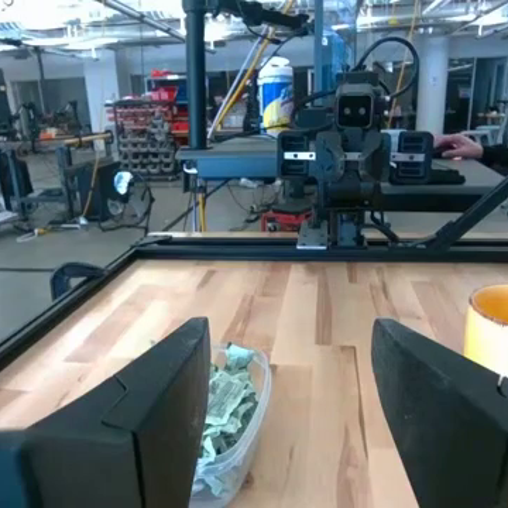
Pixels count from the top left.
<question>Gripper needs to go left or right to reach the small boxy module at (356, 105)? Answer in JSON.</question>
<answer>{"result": "right"}</answer>
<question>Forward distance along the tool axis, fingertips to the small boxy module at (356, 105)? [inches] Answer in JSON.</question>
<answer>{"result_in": 17.0}</answer>
